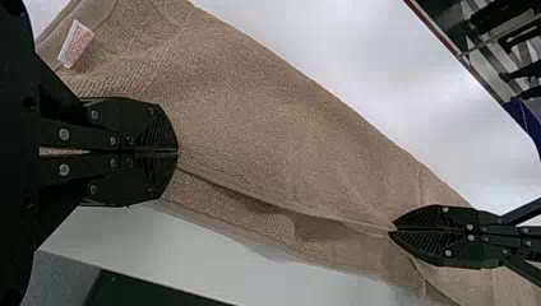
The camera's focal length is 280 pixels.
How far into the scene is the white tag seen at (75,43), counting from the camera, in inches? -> 7.0 in.
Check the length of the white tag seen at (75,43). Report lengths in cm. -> 2.9 cm.
